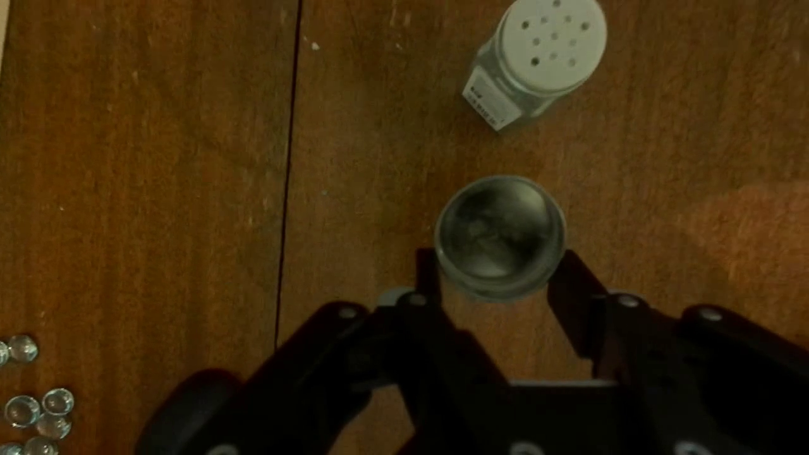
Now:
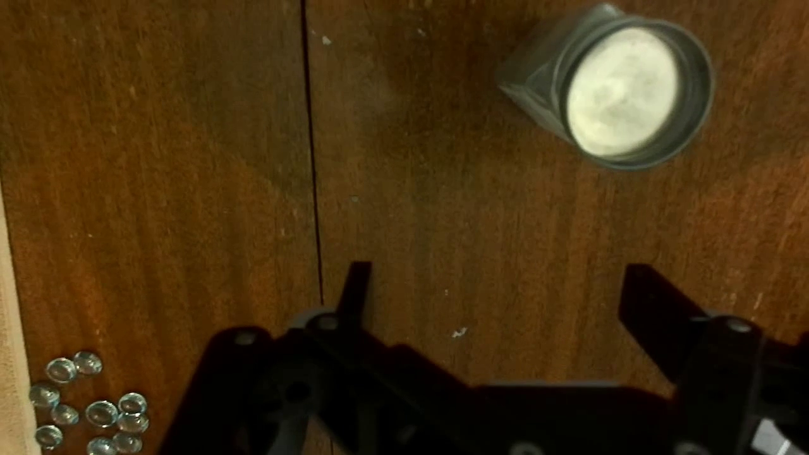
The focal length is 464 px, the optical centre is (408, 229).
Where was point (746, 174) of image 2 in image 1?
[692, 200]
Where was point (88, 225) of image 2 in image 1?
[62, 198]
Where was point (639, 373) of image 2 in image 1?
hidden
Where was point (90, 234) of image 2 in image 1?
[61, 207]
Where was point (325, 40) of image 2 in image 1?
[314, 46]
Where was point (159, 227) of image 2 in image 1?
[131, 205]
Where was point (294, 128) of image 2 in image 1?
[276, 121]
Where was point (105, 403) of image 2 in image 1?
[29, 398]
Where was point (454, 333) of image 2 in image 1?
hidden
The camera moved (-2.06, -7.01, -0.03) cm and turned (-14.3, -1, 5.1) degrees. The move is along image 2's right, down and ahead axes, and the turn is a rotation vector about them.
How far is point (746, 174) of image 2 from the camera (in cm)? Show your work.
Same point in image 1: (692, 200)
Lens distortion: small
With the camera's turn undone = (692, 200) rotated by (14.3, 1, -5.1) degrees = (710, 50)
Shift in y = 50 - 174 = -124 px
Pixels from centre = 50 - 229 = -179 px
Depth = (focal length * move down - pixels from centre * move ahead) / shift = (464 * (-7.01) - (-179) * (-0.03)) / (-124) = (-3252.64 - 5.37) / (-124) = -3258.01 / (-124) = 26.3 cm
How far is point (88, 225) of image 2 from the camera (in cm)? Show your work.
Same point in image 1: (62, 198)
Lens distortion: small
With the camera's turn undone = (62, 198) rotated by (14.3, 1, -5.1) degrees = (54, 111)
Shift in y = 111 - 225 = -114 px
Pixels from centre = 111 - 229 = -118 px
Depth = (focal length * move down - pixels from centre * move ahead) / shift = (464 * (-7.01) - (-118) * (-0.03)) / (-114) = (-3252.64 - 3.54) / (-114) = -3256.18 / (-114) = 28.6 cm
